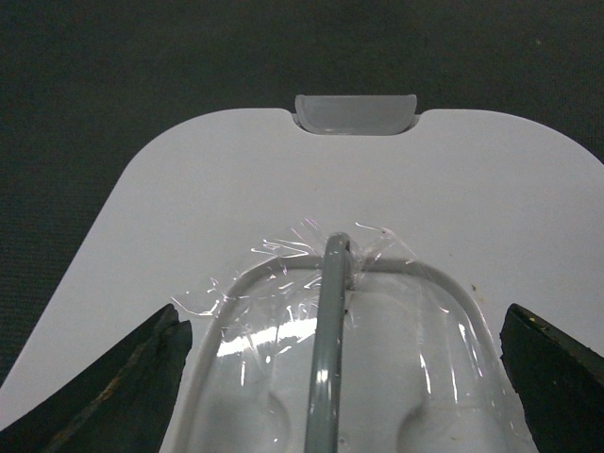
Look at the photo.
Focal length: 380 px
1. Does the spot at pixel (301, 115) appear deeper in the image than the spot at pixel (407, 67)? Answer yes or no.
No
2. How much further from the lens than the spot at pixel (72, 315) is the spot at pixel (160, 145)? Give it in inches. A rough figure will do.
2
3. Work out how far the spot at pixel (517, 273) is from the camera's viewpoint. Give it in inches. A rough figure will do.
5
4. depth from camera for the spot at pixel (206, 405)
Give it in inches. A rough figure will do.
5
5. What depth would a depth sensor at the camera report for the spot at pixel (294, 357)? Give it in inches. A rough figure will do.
5
